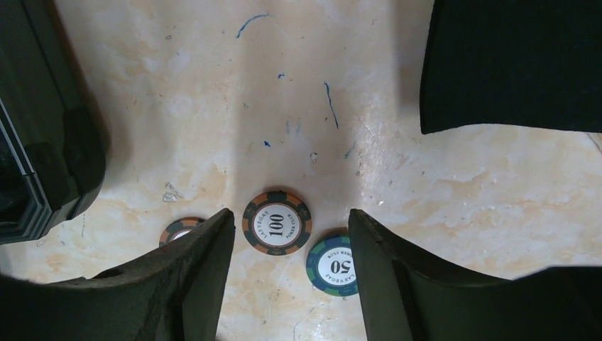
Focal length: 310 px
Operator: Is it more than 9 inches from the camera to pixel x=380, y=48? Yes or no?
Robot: no
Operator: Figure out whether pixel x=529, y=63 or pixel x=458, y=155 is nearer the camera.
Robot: pixel x=529, y=63
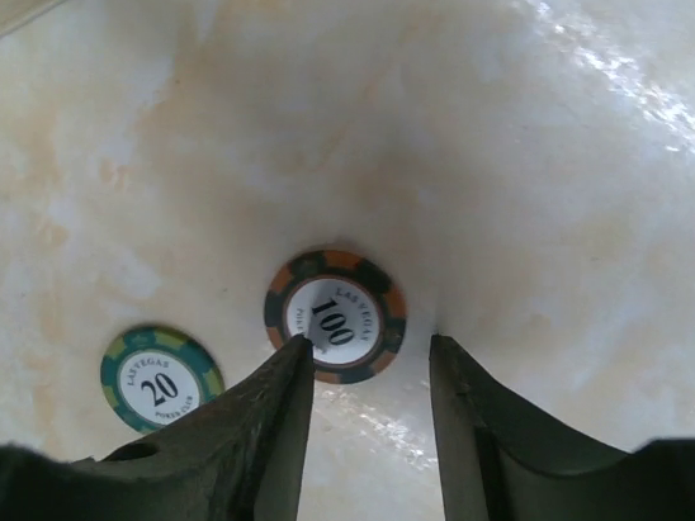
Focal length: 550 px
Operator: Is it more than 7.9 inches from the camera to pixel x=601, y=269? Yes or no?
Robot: no
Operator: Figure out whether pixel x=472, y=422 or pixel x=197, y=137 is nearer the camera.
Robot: pixel x=472, y=422
